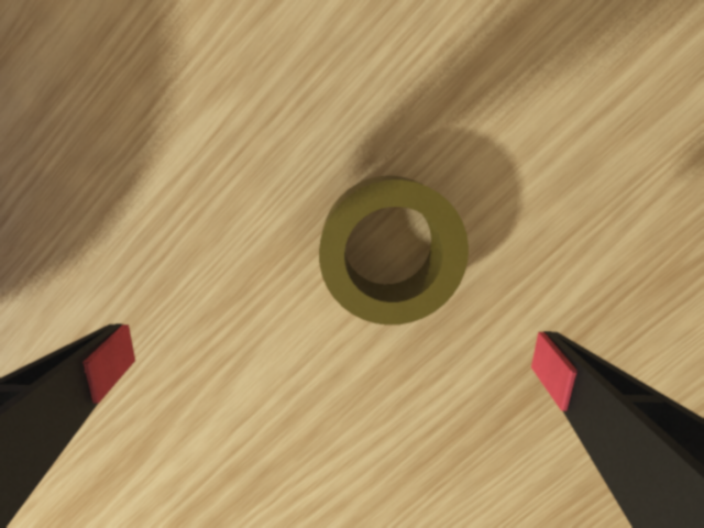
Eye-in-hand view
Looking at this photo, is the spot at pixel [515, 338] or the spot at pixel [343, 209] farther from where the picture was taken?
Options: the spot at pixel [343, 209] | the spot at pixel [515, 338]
the spot at pixel [515, 338]
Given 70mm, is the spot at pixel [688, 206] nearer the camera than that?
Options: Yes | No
No
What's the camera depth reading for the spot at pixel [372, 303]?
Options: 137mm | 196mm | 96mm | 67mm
137mm
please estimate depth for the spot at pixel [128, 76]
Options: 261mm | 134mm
134mm
